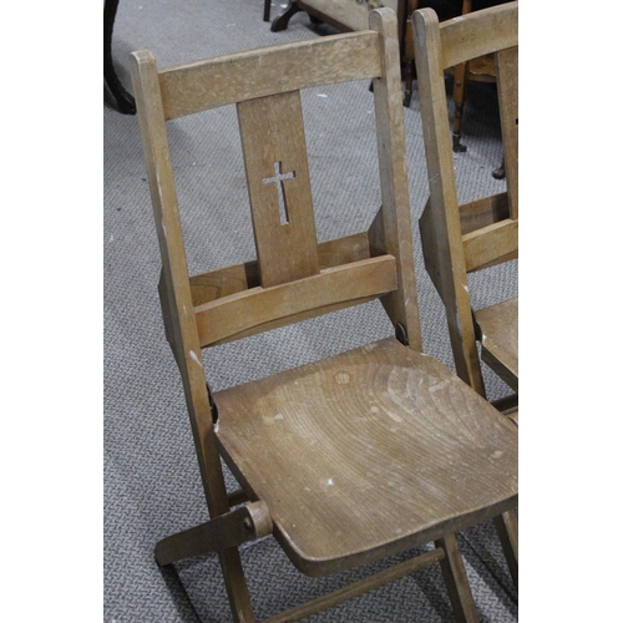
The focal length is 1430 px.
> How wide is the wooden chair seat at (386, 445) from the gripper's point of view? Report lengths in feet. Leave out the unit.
1.3
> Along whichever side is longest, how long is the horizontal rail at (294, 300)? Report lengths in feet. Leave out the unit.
1.0
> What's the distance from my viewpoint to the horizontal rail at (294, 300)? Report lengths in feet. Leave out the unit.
6.9
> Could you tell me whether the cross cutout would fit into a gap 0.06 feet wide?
no
